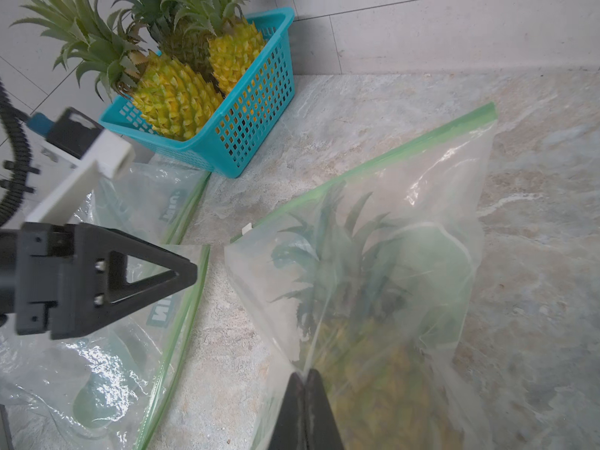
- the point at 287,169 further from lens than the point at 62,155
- Yes.
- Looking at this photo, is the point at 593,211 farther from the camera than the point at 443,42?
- No.
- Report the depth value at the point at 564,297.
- 0.195m.
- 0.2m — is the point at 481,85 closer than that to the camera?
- No.
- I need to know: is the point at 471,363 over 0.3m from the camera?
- No.
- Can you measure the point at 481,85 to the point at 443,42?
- 0.071m.
